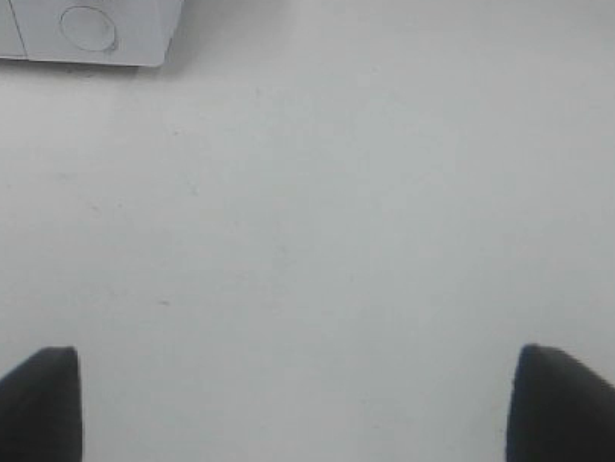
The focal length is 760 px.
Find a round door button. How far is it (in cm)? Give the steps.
Location: (86, 26)
Edges: (61, 28), (114, 28)
Size in the image = 114 − 61 = 53 px
True size ≈ 3.5 cm
Distance = focal length × true size / size in the image = 760 × 3.5 / 53 = 50.2 cm
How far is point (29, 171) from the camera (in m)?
0.479
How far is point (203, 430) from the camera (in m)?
0.371
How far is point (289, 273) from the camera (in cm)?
43.3
